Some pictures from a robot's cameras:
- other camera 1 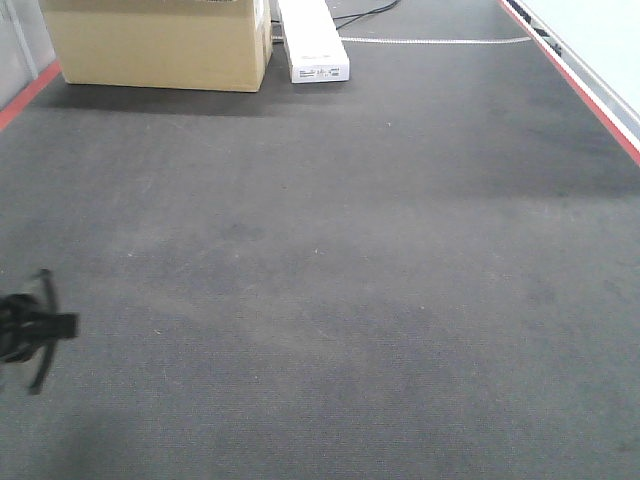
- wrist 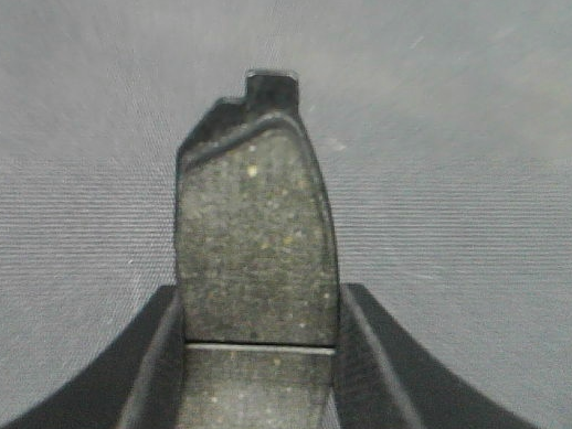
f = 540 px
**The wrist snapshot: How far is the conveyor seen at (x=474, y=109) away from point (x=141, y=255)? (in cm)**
20.3 centimetres

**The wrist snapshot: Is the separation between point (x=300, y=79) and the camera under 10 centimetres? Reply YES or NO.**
NO

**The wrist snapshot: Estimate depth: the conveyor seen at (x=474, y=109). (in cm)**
31.8 centimetres

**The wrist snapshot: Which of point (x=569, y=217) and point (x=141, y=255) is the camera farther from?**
point (x=569, y=217)

